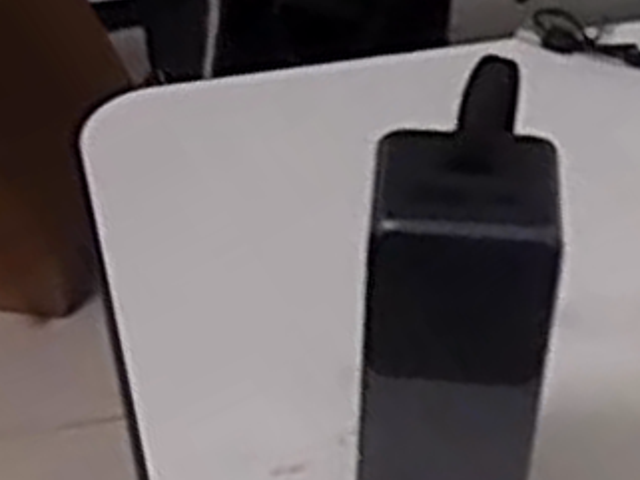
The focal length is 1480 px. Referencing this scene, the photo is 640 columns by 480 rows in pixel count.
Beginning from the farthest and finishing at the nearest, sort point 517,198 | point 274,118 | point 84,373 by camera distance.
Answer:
1. point 84,373
2. point 274,118
3. point 517,198

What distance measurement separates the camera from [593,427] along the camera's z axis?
52.7 cm

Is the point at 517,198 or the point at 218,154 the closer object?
the point at 517,198

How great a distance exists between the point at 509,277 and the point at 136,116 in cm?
30.6

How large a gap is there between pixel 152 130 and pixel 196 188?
40 millimetres

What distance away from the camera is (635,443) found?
0.53m

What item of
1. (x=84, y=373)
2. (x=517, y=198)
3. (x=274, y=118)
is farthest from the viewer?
(x=84, y=373)

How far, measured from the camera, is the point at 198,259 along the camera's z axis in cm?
73.2

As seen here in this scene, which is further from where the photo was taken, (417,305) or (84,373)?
(84,373)

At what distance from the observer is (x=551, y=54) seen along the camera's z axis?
2.277 ft

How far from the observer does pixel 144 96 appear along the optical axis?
677mm

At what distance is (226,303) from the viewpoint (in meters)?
0.74

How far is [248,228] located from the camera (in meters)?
0.73

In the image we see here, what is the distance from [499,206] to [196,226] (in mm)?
335

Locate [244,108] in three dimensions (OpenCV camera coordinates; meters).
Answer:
(-0.036, -0.061, 0.693)

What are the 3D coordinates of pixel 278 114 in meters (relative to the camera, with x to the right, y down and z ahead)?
(-0.020, -0.059, 0.701)

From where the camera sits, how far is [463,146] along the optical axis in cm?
42.8

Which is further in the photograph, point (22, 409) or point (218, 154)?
point (22, 409)

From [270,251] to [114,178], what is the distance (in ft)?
0.30

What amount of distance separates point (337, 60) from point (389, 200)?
29.5cm

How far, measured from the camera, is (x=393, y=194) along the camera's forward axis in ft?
1.36

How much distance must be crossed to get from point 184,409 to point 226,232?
0.09 metres

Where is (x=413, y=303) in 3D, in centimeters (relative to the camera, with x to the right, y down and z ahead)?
(2.7, 1.8, 42.2)
